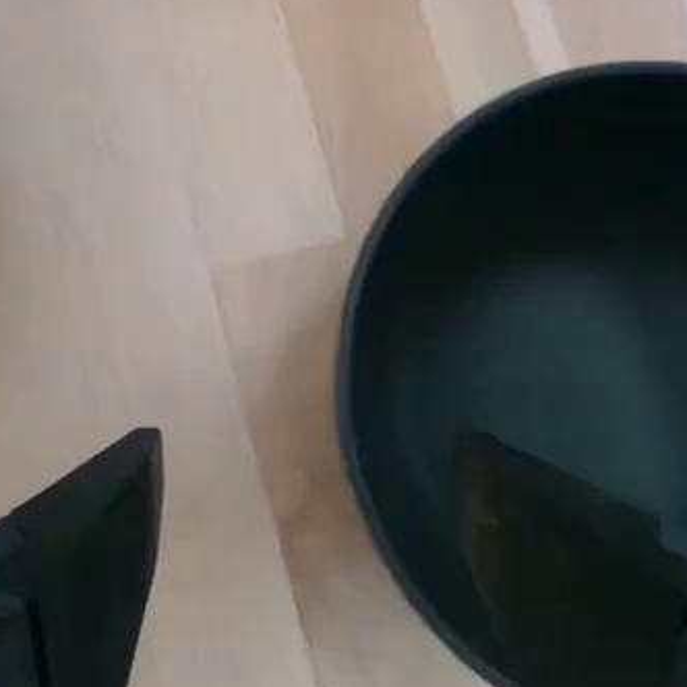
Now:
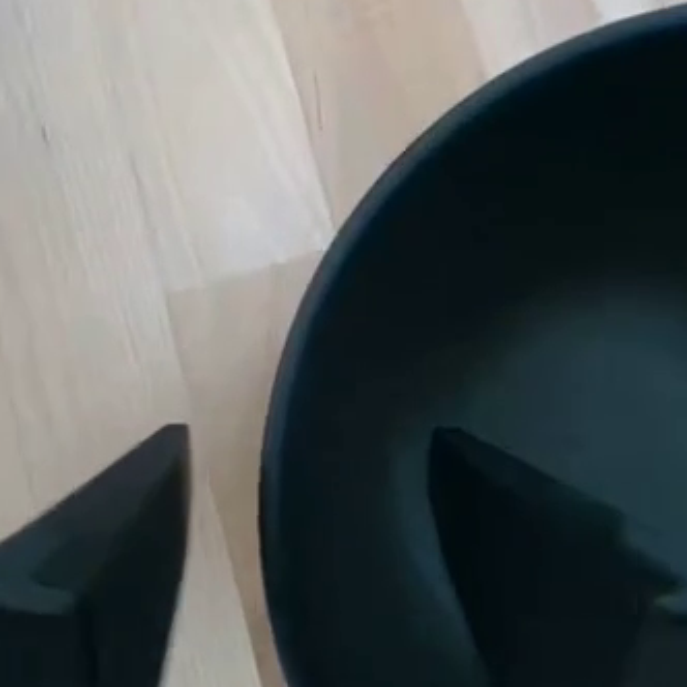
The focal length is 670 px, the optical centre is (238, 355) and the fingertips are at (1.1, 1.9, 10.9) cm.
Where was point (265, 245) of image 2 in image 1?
[289, 231]
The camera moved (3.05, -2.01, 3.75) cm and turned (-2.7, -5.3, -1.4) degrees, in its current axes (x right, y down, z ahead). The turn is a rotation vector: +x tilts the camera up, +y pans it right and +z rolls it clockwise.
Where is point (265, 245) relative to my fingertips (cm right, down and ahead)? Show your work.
Same point in image 1: (289, 231)
Lens distortion: small
Corrected for the turn = (289, 231) rotated by (2.7, 5.3, 1.4) degrees = (356, 198)
Disparity in x = 356 - 265 = 91 px
Pixels from centre = 356 - 238 = 118 px
Depth = (focal length × move right - pixels from centre × move ahead) / disparity = (670 × 3.05 - 118 × 3.75) / 91 = (2043.5 - 442.5) / 91 = 1601 / 91 = 17.6 cm
Right of the camera = (x - centre x) × depth / focal length = (265 - 238) × 17.6 / 670 = 0.7 cm
Down from the camera = (y - centre y) × depth / focal length = (245 - 355) × 17.6 / 670 = -2.9 cm
Offset = (right, down, depth) - fingertips = (0.7, -2.9, 17.6) - (1.1, 1.9, 10.9) = (-0.4, -4.8, 6.7) cm
If I closed now, would that point be between the fingertips? no
